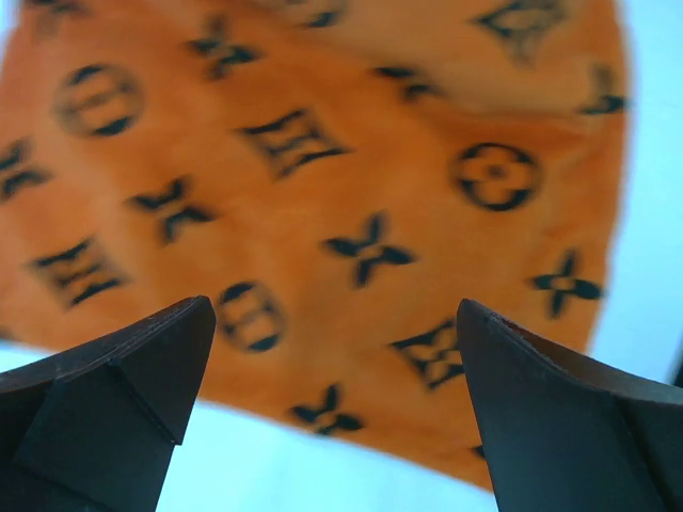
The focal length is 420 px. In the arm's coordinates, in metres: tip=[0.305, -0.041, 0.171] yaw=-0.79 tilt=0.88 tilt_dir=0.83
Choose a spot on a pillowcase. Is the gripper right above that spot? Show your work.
Pillowcase: pixel (320, 181)
Where the gripper would land: (354, 281)
Offset right in the picture ≈ -0.024 m
Offset up in the picture ≈ 0.071 m
Picture right, in the arm's axes = (cos(yaw), sin(yaw)) = (cos(-0.79), sin(-0.79)) = (0.704, -0.710)
Picture up, in the arm's axes = (-sin(yaw), cos(yaw)) = (0.710, 0.704)
Move = offset right × picture right + offset up × picture up = -0.024 × (0.704, -0.710) + 0.071 × (0.710, 0.704) = (0.034, 0.067) m
New position = tip + move = (0.305, -0.041) + (0.034, 0.067) = (0.339, 0.026) m
Distance to move = √(0.034² + 0.067²) = 0.075 m
Lined up (within 0.02 m)? 0.075 ≥ 0.02, so no
